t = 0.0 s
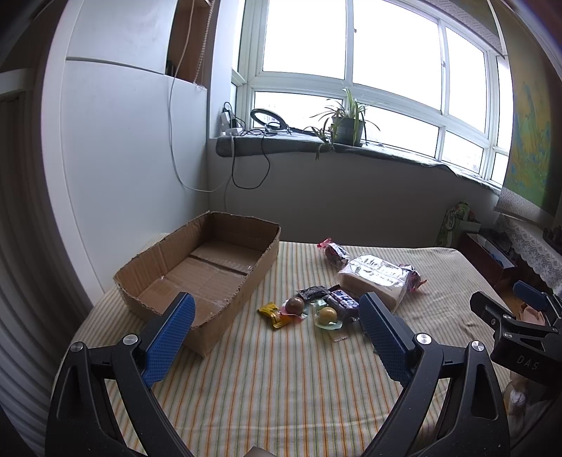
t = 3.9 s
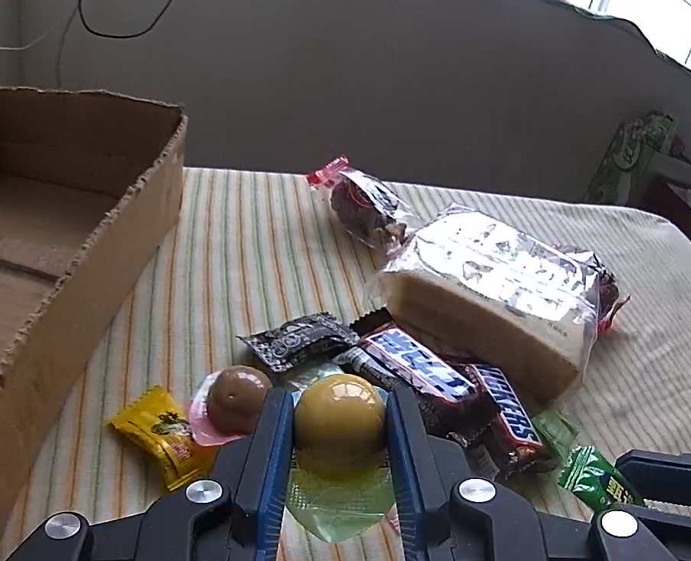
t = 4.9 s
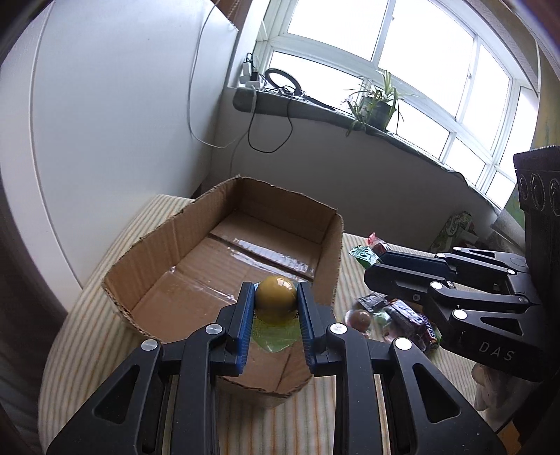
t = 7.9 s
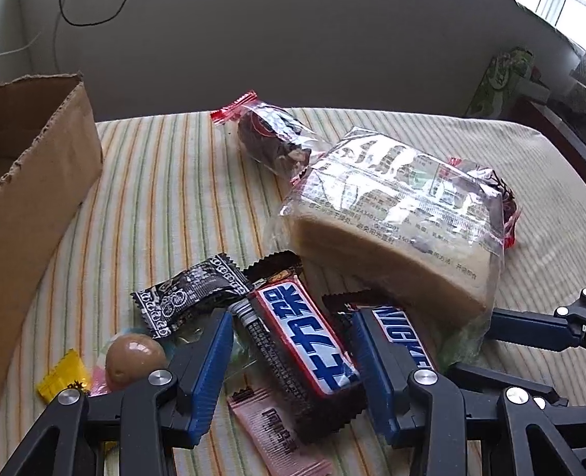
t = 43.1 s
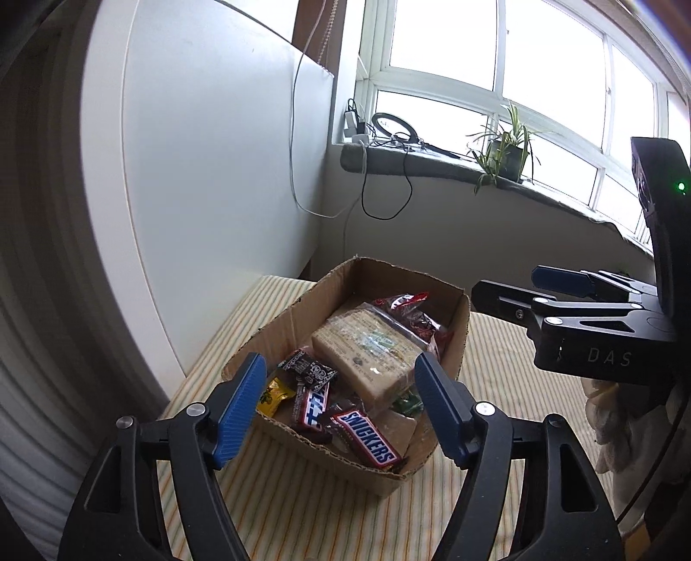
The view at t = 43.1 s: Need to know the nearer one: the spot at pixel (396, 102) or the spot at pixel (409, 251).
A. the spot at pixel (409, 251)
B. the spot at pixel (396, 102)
A

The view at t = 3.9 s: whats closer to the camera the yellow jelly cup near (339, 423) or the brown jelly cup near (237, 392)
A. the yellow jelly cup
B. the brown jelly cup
A

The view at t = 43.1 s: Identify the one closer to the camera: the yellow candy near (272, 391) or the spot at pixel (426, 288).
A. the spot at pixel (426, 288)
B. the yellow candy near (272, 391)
B

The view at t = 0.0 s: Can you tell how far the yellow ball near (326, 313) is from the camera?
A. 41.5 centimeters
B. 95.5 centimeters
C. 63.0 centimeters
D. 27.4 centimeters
D

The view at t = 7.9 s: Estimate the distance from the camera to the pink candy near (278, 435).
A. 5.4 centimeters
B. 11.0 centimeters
B

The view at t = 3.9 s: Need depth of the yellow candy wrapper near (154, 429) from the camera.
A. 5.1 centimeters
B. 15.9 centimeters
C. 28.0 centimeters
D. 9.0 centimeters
B

